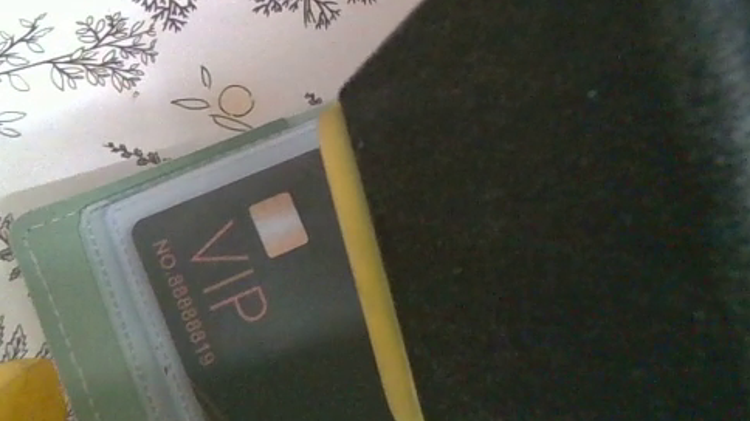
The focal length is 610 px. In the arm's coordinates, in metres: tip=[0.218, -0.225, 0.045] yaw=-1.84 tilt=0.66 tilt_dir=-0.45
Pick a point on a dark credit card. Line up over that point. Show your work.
Dark credit card: at (267, 332)
Going straight down, the gripper lands at: (360, 382)
Error right in the image: about -0.014 m
Error up in the image: about 0.006 m
Image right, in the arm's axes = (cos(yaw), sin(yaw)) = (cos(-1.84), sin(-1.84)) = (-0.266, -0.964)
Image up, in the arm's axes = (-sin(yaw), cos(yaw)) = (0.964, -0.266)
Move = error right * image right + error up * image up = -0.014 * (-0.266, -0.964) + 0.006 * (0.964, -0.266) = (0.010, 0.012) m
Target = tip + move = (0.218, -0.225) + (0.010, 0.012) = (0.228, -0.213) m
Length of the move = sqrt(0.010^2 + 0.012^2) = 0.016 m
Lined up before moving (within 0.02 m)? 0.016 < 0.02, so yes
